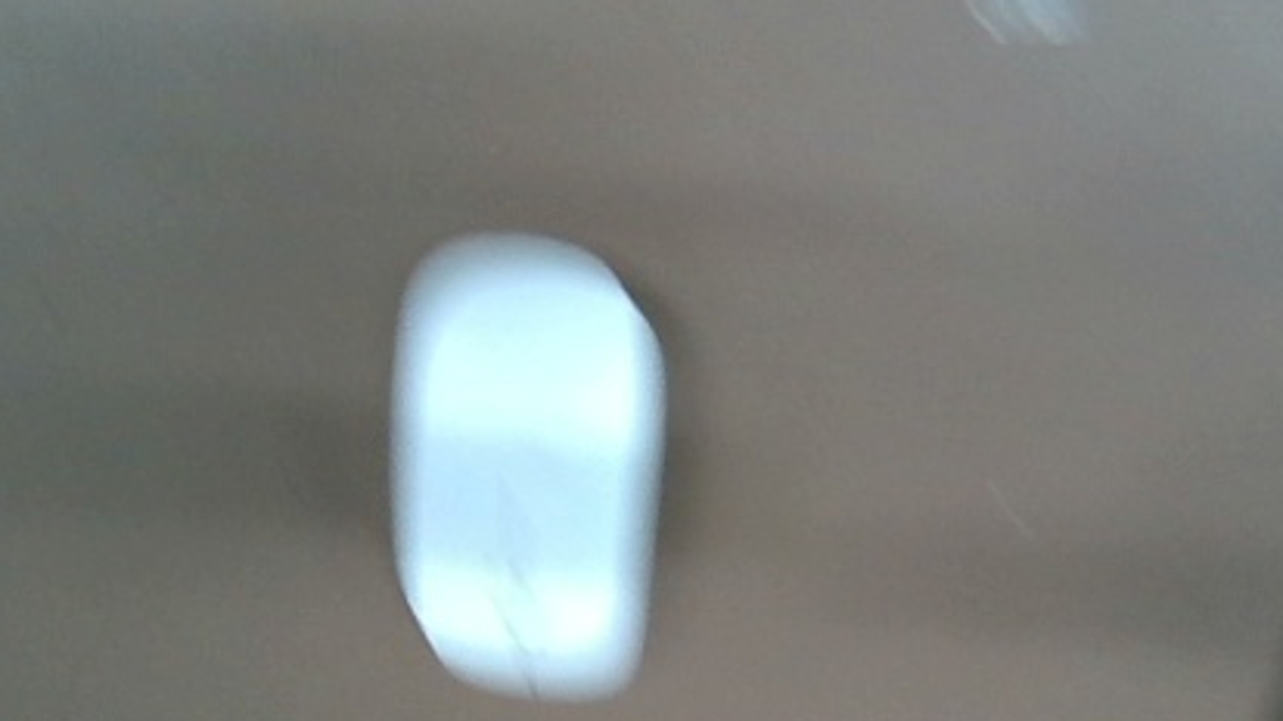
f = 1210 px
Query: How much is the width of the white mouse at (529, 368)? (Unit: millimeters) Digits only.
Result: 70
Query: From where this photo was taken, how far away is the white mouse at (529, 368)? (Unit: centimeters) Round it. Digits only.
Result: 30
